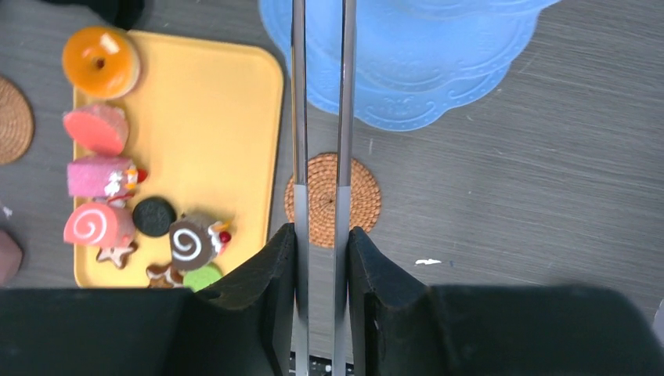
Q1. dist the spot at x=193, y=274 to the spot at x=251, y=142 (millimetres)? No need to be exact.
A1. 165

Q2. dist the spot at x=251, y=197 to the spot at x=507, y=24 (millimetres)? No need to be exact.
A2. 285

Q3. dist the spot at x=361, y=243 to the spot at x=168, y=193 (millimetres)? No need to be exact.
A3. 328

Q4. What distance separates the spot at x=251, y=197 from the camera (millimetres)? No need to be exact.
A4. 382

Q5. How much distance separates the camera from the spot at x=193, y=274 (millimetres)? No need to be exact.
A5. 387

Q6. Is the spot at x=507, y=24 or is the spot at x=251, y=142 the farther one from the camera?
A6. spot at x=251, y=142

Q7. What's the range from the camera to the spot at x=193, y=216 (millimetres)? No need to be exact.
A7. 367

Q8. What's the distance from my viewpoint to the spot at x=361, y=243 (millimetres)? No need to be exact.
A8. 119

